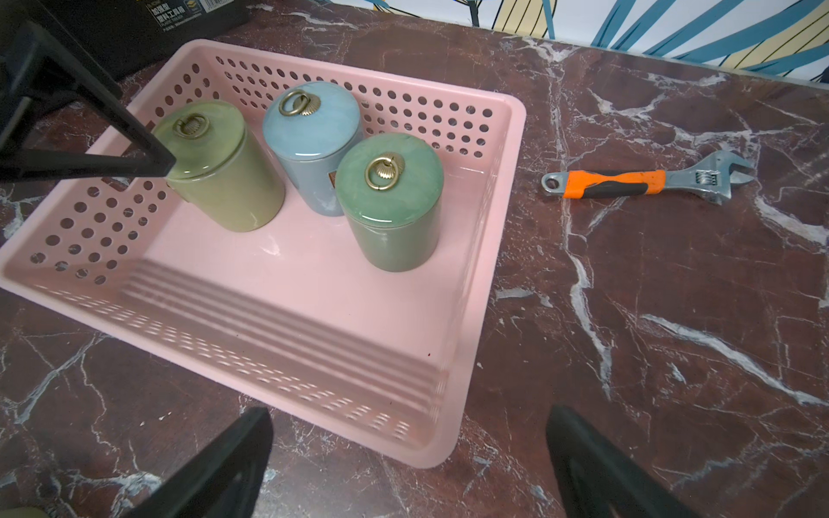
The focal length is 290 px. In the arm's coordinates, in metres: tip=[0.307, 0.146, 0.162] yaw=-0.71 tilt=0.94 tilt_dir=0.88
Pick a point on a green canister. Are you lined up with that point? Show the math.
Green canister: pixel (390, 173)
Where the gripper would land if lowered straight down: (414, 417)
Offset right in the picture: about -0.014 m
Offset up in the picture: about 0.139 m
Picture right, in the arm's axes = (cos(yaw), sin(yaw)) = (cos(-0.71), sin(-0.71)) = (0.758, -0.652)
Picture up, in the arm's axes = (-sin(yaw), cos(yaw)) = (0.652, 0.758)
Move = offset right * picture right + offset up * picture up = -0.014 * (0.758, -0.652) + 0.139 * (0.652, 0.758) = (0.080, 0.114) m
New position = tip + move = (0.307, 0.146) + (0.080, 0.114) = (0.387, 0.260) m
Length of the move = sqrt(0.080^2 + 0.114^2) = 0.139 m
Lined up (within 0.02 m)? 0.139 >= 0.02, so no
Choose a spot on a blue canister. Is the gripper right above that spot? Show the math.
Blue canister: pixel (312, 128)
Where the gripper would land if lowered straight down: (414, 417)
Offset right in the picture: about -0.077 m
Offset up in the picture: about 0.186 m
Picture right, in the arm's axes = (cos(yaw), sin(yaw)) = (cos(-0.71), sin(-0.71)) = (0.758, -0.652)
Picture up, in the arm's axes = (-sin(yaw), cos(yaw)) = (0.652, 0.758)
Move = offset right * picture right + offset up * picture up = -0.077 * (0.758, -0.652) + 0.186 * (0.652, 0.758) = (0.063, 0.191) m
New position = tip + move = (0.307, 0.146) + (0.063, 0.191) = (0.370, 0.337) m
Length of the move = sqrt(0.063^2 + 0.191^2) = 0.201 m
Lined up (within 0.02 m)? 0.201 >= 0.02, so no
